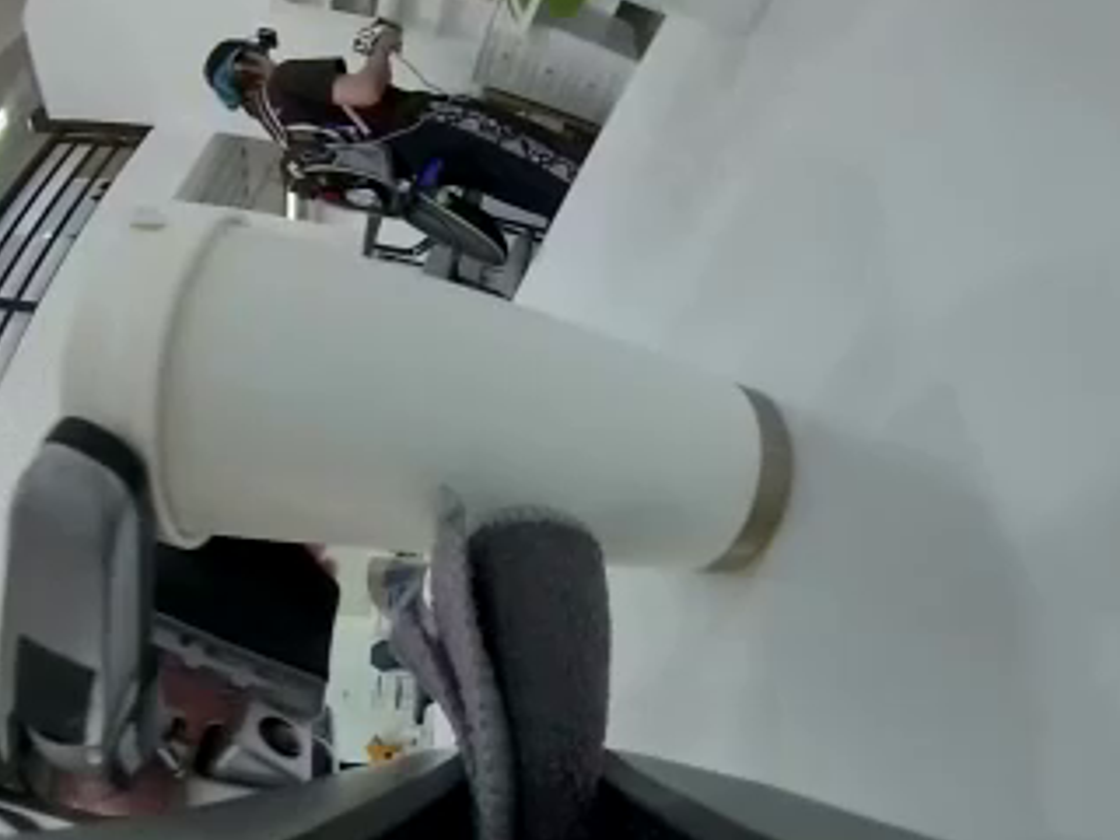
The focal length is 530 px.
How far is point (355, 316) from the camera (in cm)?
10.9
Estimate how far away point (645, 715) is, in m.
0.204
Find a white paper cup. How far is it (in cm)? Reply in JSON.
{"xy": [295, 386], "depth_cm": 10.4}
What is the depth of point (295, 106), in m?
1.425
